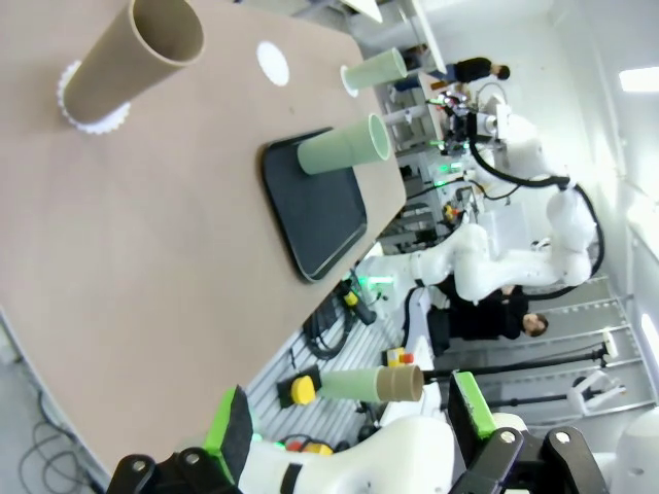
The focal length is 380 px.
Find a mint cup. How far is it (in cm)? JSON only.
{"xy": [360, 143], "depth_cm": 62.3}
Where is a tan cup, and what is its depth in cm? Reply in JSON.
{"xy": [163, 36], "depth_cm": 29.8}
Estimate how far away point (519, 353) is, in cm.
384.4
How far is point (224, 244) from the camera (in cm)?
50.4
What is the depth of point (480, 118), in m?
0.75
